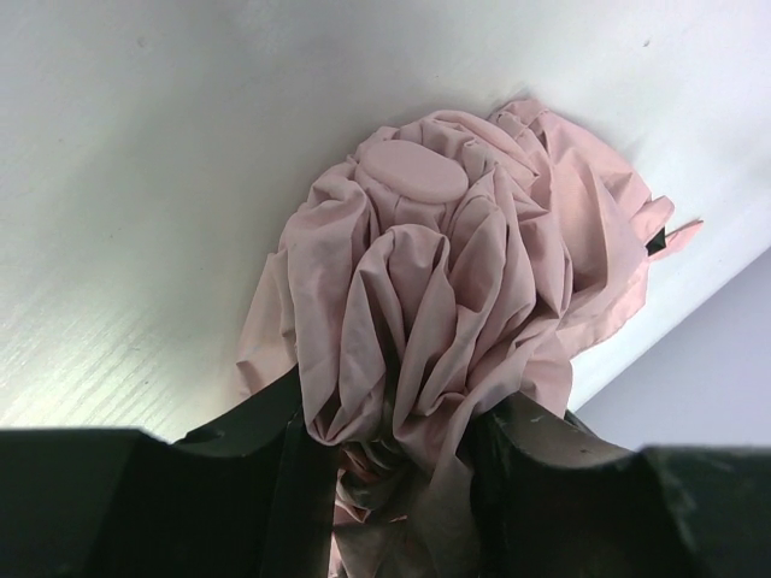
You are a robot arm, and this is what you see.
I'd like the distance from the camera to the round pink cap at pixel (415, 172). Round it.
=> approx. 0.11 m
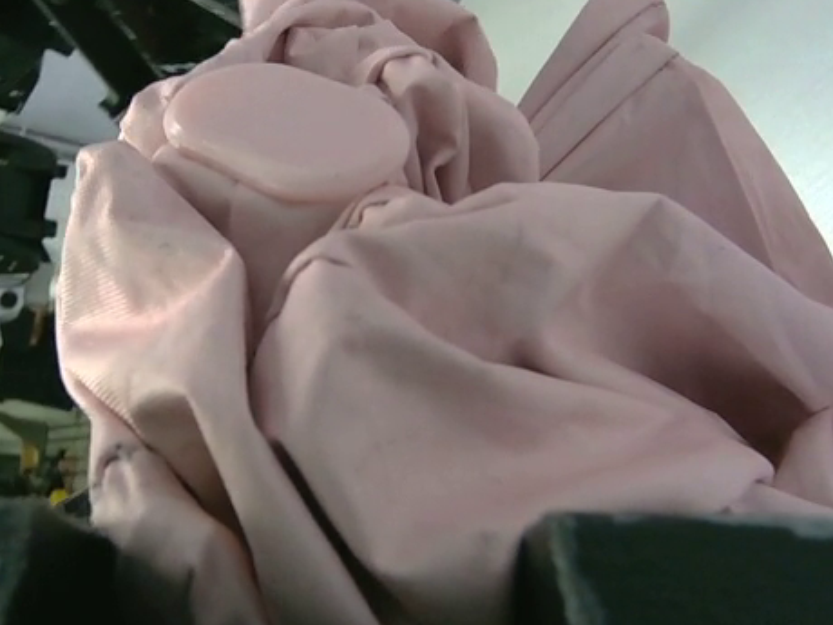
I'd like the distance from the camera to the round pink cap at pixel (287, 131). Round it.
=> approx. 0.08 m
